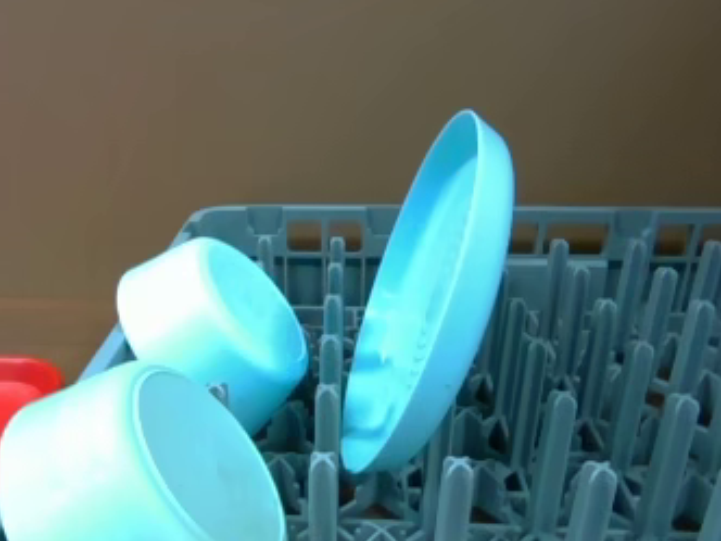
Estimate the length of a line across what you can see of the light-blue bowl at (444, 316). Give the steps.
True size: about 15.4 cm
Edges: (375, 469), (489, 127)
Size in pixels = sqrt((489 - 375)^2 + (469 - 127)^2) = 360 px
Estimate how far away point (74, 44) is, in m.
0.556
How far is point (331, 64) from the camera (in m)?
0.540
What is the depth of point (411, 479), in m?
0.388
